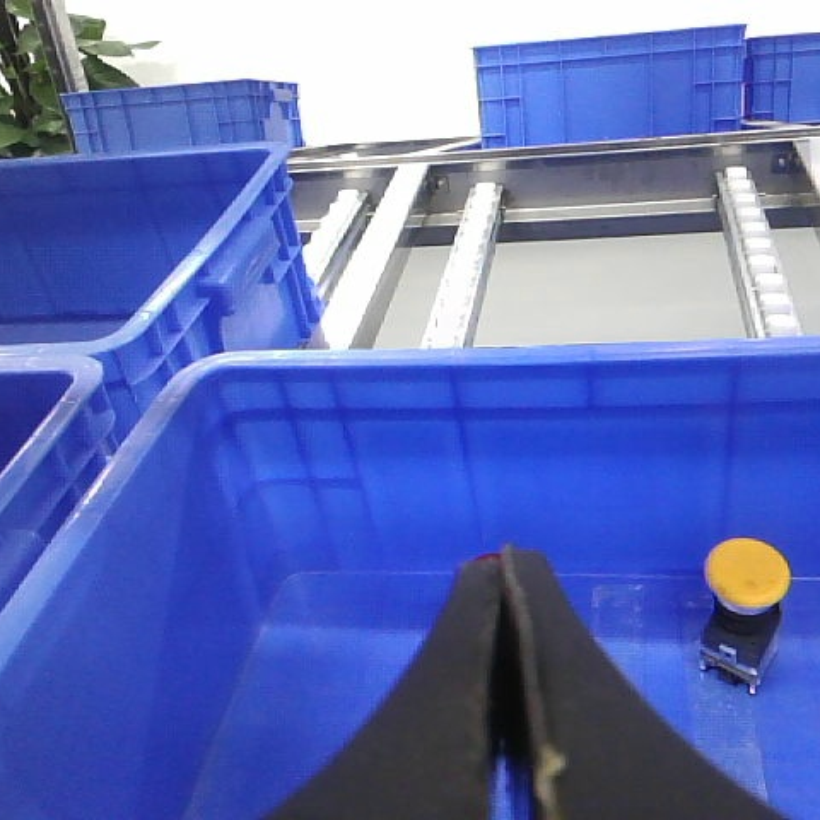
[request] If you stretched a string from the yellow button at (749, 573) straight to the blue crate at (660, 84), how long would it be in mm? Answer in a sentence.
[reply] My estimate is 1128 millimetres.
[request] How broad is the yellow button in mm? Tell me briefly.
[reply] Something like 38 millimetres.
